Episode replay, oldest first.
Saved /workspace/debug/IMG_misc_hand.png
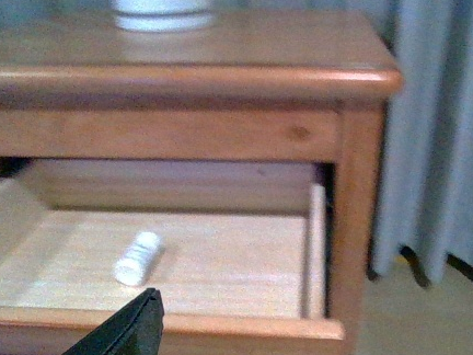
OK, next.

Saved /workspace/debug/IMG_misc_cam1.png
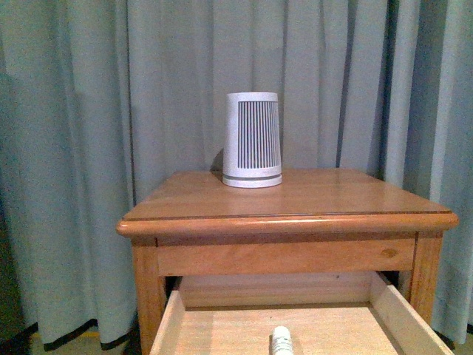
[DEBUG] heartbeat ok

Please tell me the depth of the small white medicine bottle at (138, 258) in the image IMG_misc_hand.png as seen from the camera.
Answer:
approx. 17.5 inches
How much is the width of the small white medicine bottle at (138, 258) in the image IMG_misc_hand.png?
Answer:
approx. 1.4 inches
